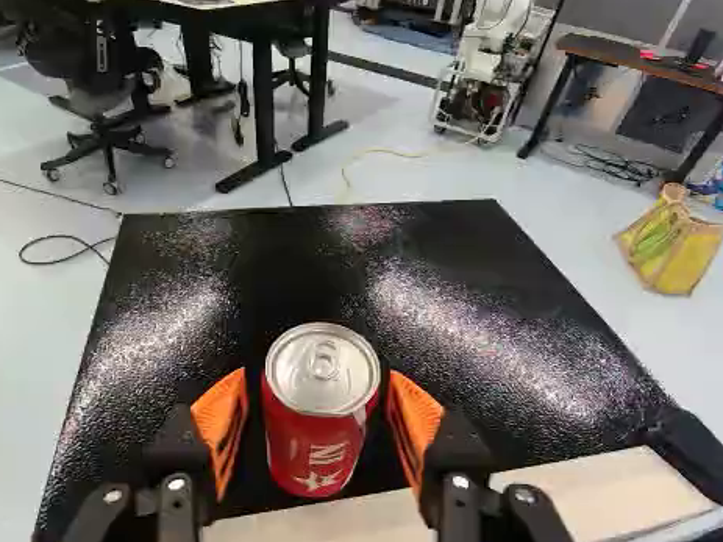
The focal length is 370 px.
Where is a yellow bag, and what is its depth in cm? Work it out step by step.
Position in the image: (669, 244)
Edge pixels: (642, 217), (705, 271)
Size in the image = sqrt((705 - 642)**2 + (271 - 217)**2) = 83 px
Actual size ~ 37.4 cm
Distance from the camera = focal length * actual size / size in the image = 370 * 37.4 / 83 = 166.7 cm
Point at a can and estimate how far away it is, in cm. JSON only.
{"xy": [322, 367], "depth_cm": 17.6}
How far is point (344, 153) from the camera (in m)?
2.378
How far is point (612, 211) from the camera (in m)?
2.153
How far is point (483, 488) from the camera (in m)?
0.127
